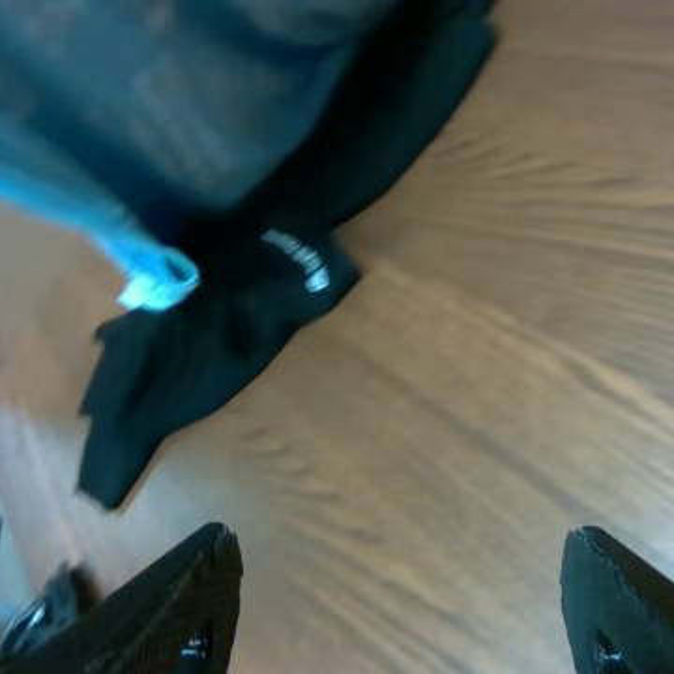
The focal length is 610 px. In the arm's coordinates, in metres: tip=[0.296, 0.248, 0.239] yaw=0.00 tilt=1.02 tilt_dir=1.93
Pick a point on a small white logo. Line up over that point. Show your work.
Small white logo: at (285, 242)
Where the gripper would land: (666, 628)
Error right in the picture ≈ -0.244 m
Error up in the picture ≈ 0.299 m
Picture right, in the arm's axes = (cos(yaw), sin(yaw)) = (cos(0.00), sin(0.00)) = (1.000, 0.000)
Picture up, in the arm's axes = (-sin(yaw), cos(yaw)) = (0.000, 1.000)
Move = error right × picture right + error up × picture up = -0.244 × (1.000, 0.000) + 0.299 × (0.000, 1.000) = (-0.244, 0.299) m
New position = tip + move = (0.296, 0.248) + (-0.244, 0.299) = (0.052, 0.547) m
Length of the move = √((-0.244)² + 0.299²) = 0.386 m
Lined up before the move (within 0.02 m)? 0.386 ≥ 0.02, so no
